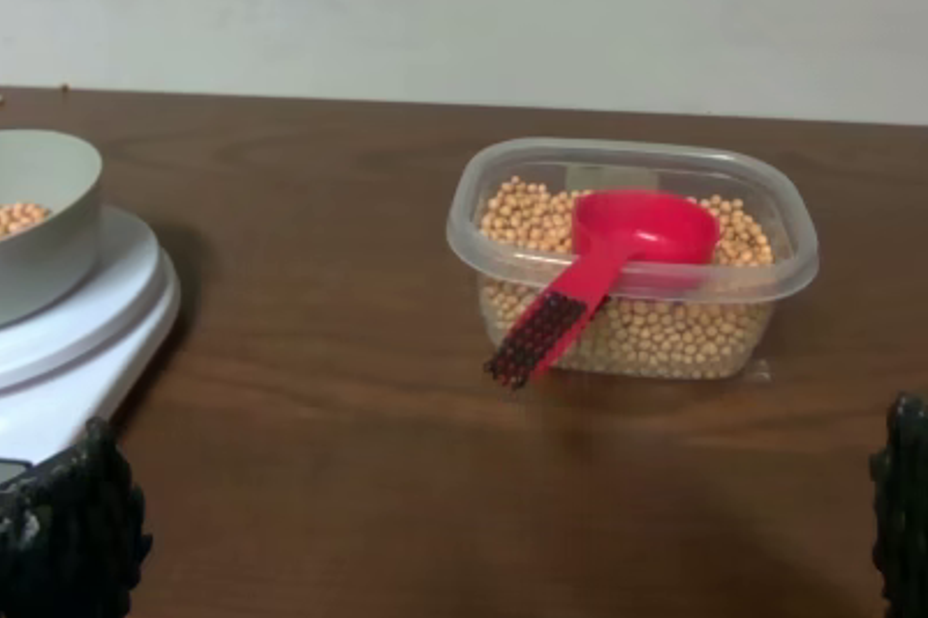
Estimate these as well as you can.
Operator: Can you confirm the red plastic scoop lies to the right of the end effector? Answer yes or no.
Robot: Yes
